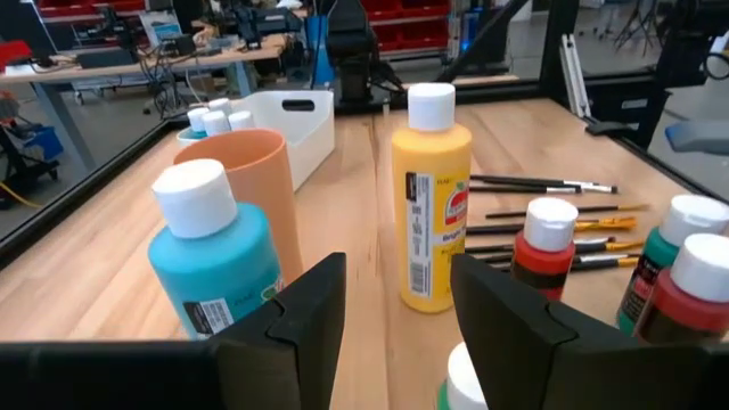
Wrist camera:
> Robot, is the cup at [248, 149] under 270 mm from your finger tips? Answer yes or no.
yes
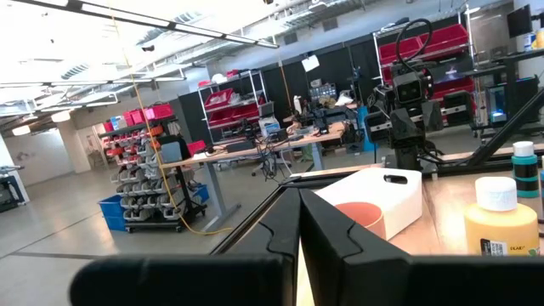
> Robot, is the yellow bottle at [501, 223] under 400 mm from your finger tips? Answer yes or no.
yes
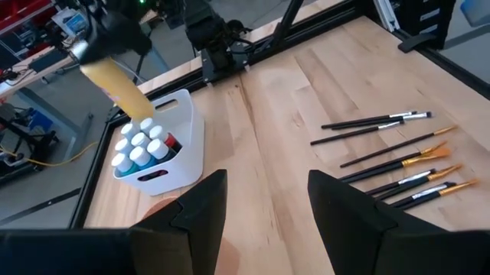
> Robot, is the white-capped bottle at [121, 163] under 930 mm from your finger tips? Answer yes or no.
yes
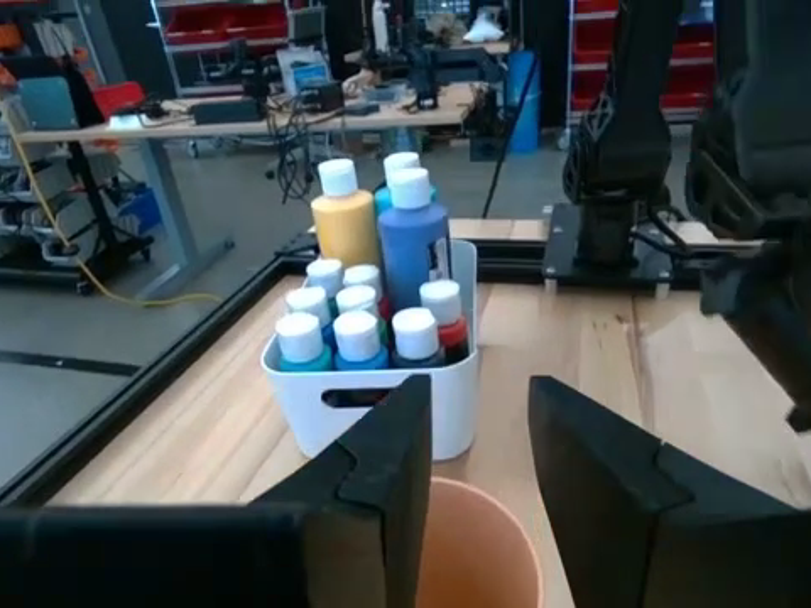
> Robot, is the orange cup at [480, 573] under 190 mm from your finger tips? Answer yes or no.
yes
